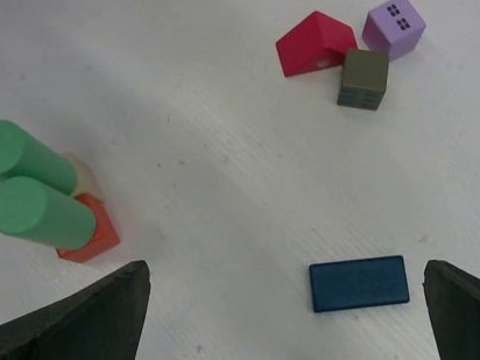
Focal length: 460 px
Q1. If the flat blue block located at <360, 284> were moved across to the opposite side of the gripper, which way would it go in the image, right or left?
A1. Left.

Q2. If the camera were pointing due north, would the flat blue block located at <360, 284> be east or west of the red block located at <103, 232>?
A2. East.

